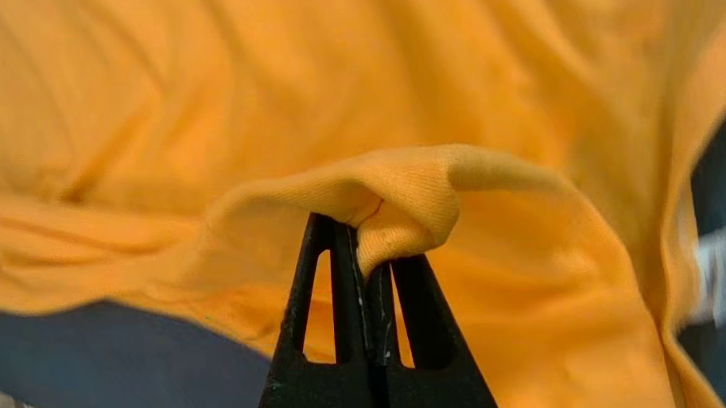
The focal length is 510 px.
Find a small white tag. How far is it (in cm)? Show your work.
Pixel: (713, 275)
Edge pixels: (707, 323), (714, 230)
Span in the image = √((714 - 707)² + (323 - 230)²) = 93 px
True span ≈ 2.9 cm
Depth = focal length × true span / span in the image = 510 × 2.9 / 93 = 15.9 cm
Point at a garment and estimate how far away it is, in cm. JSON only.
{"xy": [245, 73], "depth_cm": 21.9}
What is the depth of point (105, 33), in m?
0.26
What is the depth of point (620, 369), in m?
0.15
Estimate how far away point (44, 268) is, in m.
0.30
